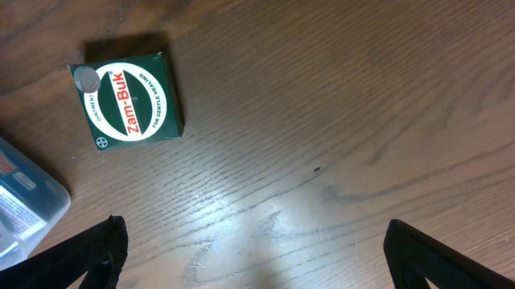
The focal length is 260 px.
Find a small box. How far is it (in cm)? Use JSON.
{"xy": [131, 109], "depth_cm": 18.1}
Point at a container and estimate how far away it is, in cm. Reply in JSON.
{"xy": [35, 197], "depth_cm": 20.2}
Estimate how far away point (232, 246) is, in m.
0.267
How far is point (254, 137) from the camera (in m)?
0.230
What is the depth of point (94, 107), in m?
0.178
